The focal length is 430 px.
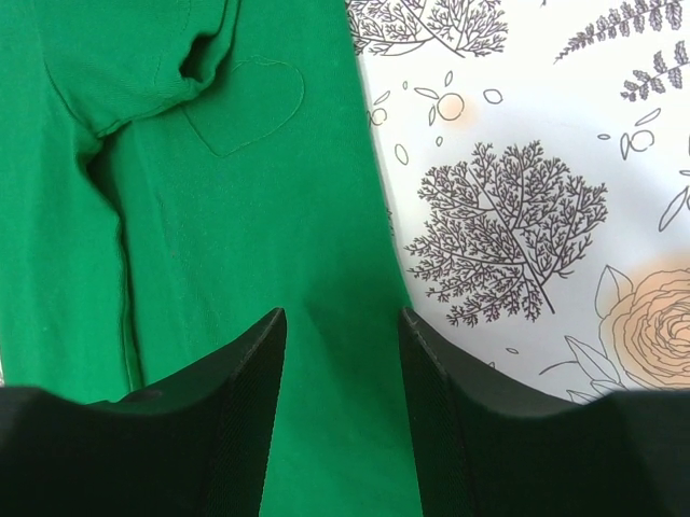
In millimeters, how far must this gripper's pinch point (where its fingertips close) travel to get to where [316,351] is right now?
24

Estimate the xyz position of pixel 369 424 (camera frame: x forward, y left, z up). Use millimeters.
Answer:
(158, -9, -61)

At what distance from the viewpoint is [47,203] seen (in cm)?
21.1

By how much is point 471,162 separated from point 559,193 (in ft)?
0.095

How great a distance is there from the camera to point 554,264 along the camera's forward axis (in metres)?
0.133

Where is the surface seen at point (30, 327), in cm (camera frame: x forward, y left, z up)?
(22.9, 17.2, -3.5)

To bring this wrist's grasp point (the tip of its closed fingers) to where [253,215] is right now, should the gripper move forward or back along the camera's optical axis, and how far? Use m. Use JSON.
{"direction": "forward", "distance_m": 0.022}

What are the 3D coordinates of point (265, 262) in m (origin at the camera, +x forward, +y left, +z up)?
(0.171, 0.032, 0.000)

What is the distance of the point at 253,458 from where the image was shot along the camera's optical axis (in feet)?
0.326

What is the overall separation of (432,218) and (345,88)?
0.187ft

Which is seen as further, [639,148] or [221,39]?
[221,39]

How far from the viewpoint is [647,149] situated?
0.396 feet

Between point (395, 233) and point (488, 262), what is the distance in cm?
3.4

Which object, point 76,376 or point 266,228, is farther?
point 76,376

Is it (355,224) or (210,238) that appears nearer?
(355,224)

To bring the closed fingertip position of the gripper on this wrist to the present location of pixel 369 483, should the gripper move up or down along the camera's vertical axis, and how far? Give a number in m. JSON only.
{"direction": "down", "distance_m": 0.064}

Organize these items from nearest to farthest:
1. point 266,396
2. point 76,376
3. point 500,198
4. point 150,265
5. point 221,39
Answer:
1. point 266,396
2. point 500,198
3. point 221,39
4. point 150,265
5. point 76,376

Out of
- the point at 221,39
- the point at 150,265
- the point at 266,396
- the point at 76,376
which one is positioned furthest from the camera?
the point at 76,376

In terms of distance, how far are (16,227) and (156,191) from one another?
10.4 centimetres

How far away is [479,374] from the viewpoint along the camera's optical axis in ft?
0.287

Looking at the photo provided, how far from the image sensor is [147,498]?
2.16 inches

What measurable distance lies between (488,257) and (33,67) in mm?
229

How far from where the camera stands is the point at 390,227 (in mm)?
153

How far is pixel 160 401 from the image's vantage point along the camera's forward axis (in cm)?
6.9

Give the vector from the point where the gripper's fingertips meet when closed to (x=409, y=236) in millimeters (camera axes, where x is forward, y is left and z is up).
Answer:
(2, -24, 29)

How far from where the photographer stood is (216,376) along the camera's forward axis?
86 millimetres

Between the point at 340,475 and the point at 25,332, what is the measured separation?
194 millimetres
